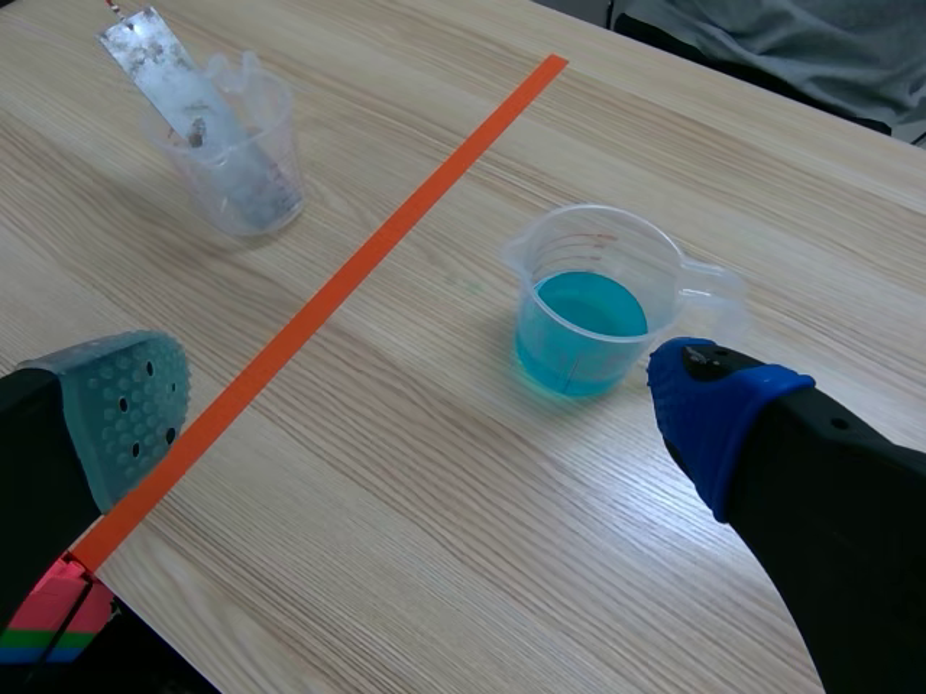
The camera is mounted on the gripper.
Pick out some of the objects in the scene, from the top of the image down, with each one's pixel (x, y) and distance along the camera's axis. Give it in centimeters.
- clear plastic measuring cup: [238, 159]; 34.6 cm
- clear plastic measuring cup: [599, 284]; 35.8 cm
- orange tape strip: [113, 528]; 32.1 cm

